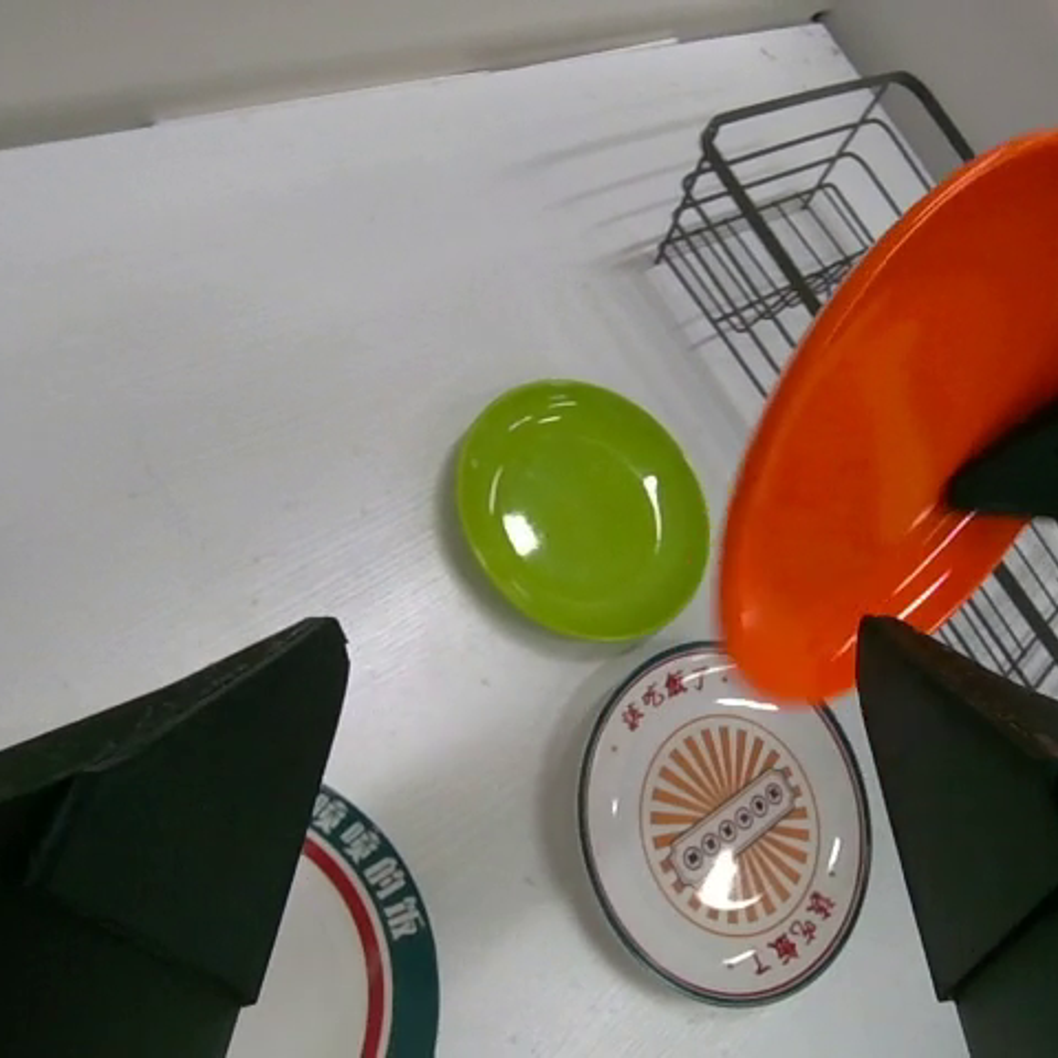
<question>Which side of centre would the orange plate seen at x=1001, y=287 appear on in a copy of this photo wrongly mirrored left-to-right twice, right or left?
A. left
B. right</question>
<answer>B</answer>
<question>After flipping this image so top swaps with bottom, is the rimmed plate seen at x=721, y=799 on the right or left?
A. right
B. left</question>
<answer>A</answer>
